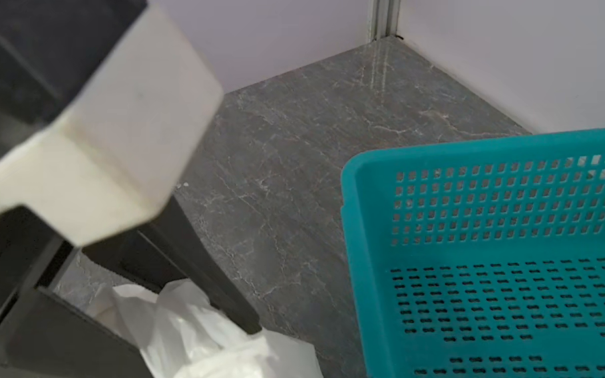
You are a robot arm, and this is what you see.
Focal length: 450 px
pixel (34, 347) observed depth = 0.106 metres
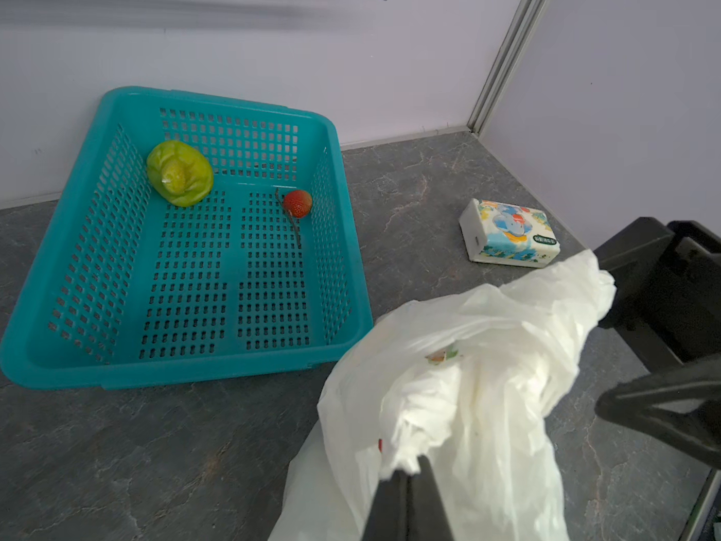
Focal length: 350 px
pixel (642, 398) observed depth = 0.117 metres
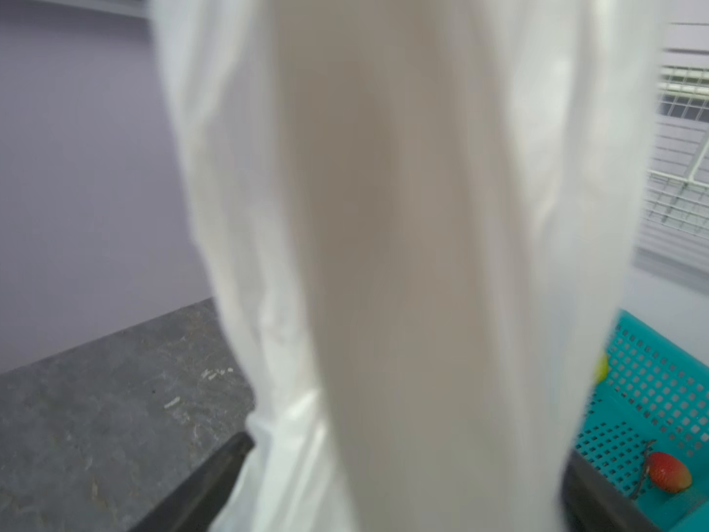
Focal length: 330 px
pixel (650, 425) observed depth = 0.386 metres
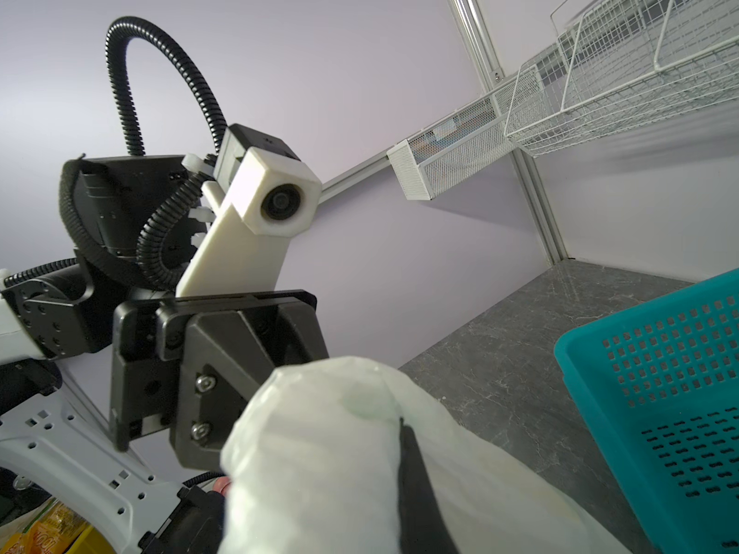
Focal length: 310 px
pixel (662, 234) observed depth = 0.475 metres
